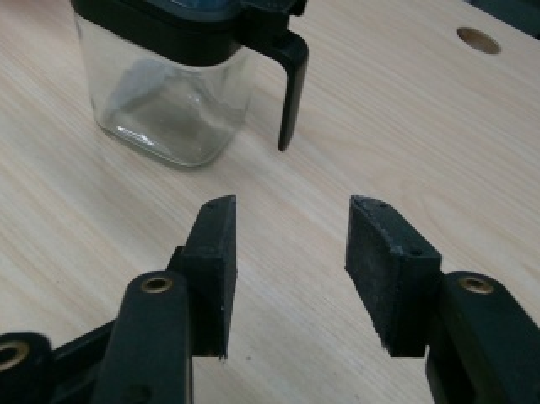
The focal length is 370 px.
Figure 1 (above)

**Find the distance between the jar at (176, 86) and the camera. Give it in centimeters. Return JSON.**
{"result_cm": 16.7}

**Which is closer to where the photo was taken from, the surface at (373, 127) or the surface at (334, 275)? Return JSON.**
{"result": "surface at (334, 275)"}

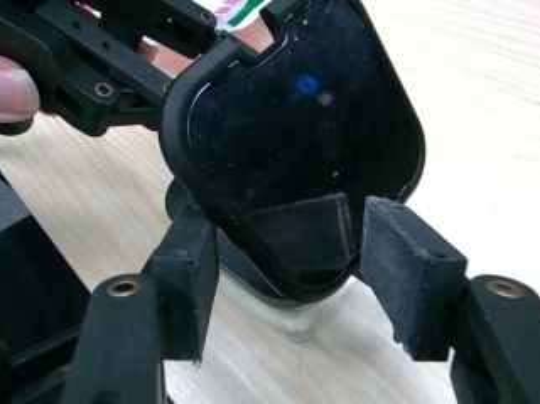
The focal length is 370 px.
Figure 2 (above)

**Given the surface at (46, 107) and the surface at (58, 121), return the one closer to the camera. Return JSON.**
{"result": "surface at (46, 107)"}

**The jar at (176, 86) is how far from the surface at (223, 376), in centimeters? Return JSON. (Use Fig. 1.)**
{"result_cm": 12.7}

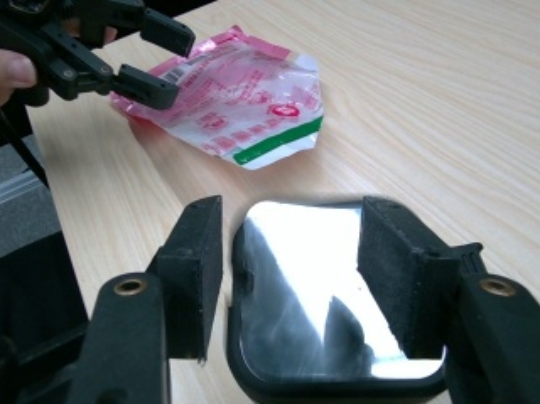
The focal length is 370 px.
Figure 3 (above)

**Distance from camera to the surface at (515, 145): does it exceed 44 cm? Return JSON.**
{"result": false}

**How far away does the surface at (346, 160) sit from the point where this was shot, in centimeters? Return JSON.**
{"result_cm": 28.2}

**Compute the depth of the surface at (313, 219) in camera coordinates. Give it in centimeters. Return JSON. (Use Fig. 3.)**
{"result_cm": 14.6}

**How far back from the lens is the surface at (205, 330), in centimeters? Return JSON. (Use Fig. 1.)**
{"result_cm": 7.6}

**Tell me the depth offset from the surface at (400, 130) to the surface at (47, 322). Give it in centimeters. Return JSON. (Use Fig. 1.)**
{"result_cm": -12.3}

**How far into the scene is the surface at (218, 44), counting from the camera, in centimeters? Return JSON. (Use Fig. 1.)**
{"result_cm": 13.6}

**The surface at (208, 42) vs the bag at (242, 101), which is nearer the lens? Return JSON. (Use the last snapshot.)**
{"result": "bag at (242, 101)"}

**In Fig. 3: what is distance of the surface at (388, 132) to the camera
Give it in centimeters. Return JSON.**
{"result_cm": 29.7}

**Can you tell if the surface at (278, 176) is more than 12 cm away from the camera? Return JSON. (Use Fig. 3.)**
{"result": true}

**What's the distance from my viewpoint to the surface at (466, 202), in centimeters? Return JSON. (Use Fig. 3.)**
{"result_cm": 24.8}

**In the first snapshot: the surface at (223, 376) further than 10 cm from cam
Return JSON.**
{"result": true}

